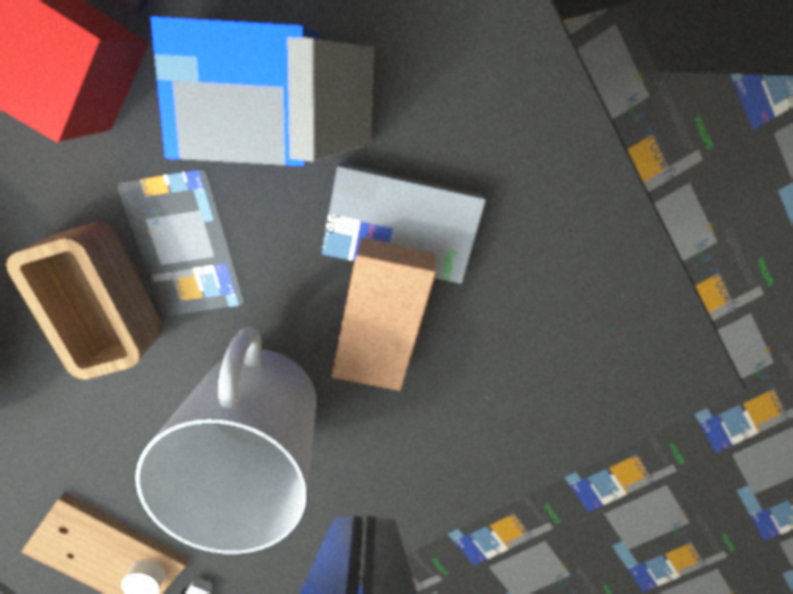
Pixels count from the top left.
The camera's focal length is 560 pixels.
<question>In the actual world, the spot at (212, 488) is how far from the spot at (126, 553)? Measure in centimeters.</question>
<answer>14</answer>
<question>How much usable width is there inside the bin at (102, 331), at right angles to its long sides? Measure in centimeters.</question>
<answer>3</answer>
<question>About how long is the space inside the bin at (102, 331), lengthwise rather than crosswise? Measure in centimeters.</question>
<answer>7</answer>
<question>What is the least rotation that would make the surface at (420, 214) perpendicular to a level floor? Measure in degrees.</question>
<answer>90</answer>
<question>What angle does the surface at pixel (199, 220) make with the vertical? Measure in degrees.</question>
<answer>90</answer>
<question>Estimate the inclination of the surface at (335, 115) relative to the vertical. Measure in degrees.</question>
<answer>18</answer>
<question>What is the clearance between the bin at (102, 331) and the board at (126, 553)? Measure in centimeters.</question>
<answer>13</answer>
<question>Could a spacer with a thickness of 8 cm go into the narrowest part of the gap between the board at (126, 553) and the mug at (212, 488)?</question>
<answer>Yes</answer>
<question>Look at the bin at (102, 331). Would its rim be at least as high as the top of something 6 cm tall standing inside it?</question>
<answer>No</answer>
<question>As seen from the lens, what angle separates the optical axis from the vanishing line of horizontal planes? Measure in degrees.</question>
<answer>67</answer>
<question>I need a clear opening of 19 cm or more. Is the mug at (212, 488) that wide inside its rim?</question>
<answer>No</answer>
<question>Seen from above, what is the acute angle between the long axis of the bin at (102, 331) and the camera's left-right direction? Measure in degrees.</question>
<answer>74</answer>
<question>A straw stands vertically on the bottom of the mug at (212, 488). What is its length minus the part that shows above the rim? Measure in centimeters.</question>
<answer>9</answer>
